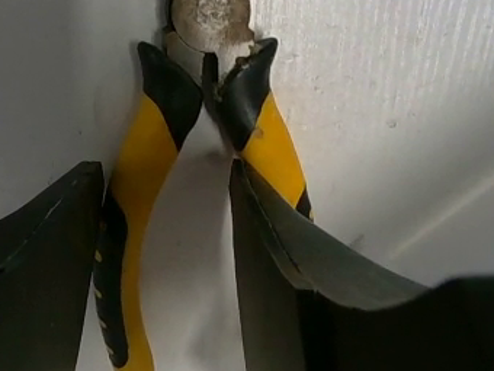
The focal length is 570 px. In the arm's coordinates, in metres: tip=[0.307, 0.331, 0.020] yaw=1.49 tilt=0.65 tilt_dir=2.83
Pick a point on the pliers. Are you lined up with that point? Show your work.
Pliers: pixel (212, 66)
Going straight down, the gripper lands at: (165, 175)
Gap right in the picture ≈ 0.012 m
Gap up in the picture ≈ 0.029 m
Picture right, in the arm's axes = (cos(yaw), sin(yaw)) = (cos(1.49), sin(1.49)) = (0.081, 0.997)
Picture up, in the arm's axes = (-sin(yaw), cos(yaw)) = (-0.997, 0.081)
Move = gap right × picture right + gap up × picture up = 0.012 × (0.081, 0.997) + 0.029 × (-0.997, 0.081) = (-0.028, 0.014) m
Goal = tip + move = (0.307, 0.331) + (-0.028, 0.014) = (0.279, 0.345) m
Length of the move = √((-0.028)² + 0.014²) = 0.031 m
Lined up (within 0.02 m)? 0.031 ≥ 0.02, so no
